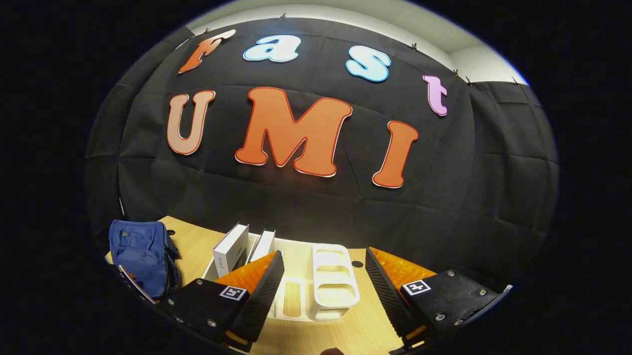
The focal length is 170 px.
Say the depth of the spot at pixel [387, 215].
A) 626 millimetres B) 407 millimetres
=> A
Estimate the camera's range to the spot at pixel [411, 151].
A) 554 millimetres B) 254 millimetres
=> A
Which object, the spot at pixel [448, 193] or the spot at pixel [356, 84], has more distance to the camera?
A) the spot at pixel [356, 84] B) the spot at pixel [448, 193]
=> B
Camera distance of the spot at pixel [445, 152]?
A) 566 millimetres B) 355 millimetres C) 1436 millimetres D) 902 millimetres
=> A
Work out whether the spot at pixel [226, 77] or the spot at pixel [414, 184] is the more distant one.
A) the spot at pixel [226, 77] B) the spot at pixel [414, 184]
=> B
